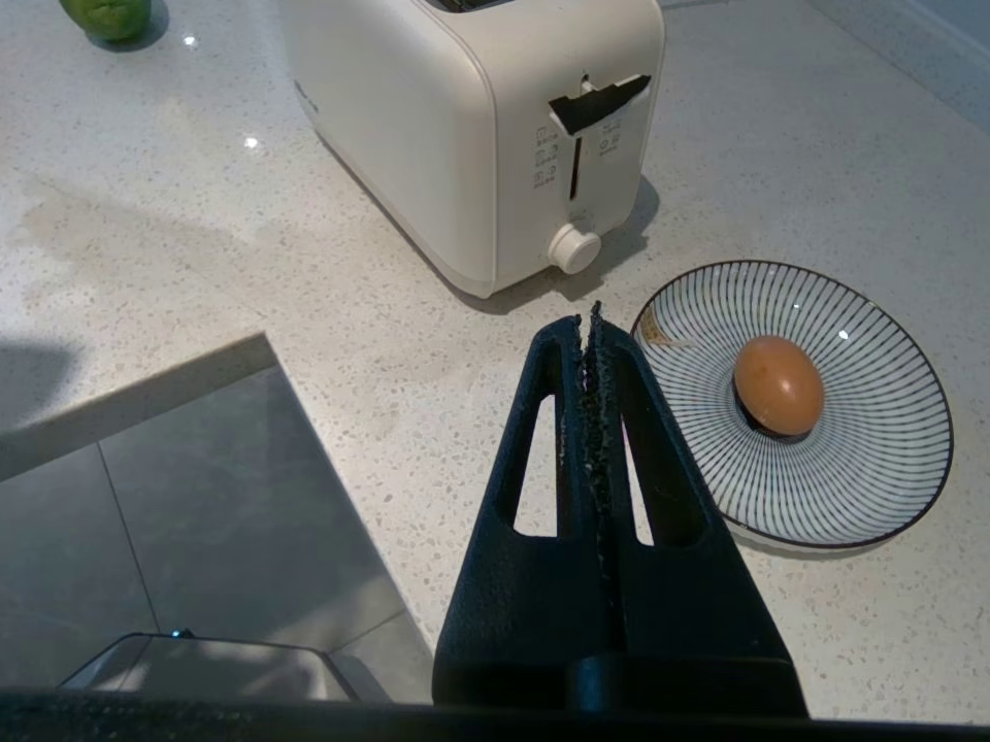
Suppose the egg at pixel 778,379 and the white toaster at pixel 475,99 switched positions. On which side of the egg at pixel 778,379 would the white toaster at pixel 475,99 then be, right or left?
right
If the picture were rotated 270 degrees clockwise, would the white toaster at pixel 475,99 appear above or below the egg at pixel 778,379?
below
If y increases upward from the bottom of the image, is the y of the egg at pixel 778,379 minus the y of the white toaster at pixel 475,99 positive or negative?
negative
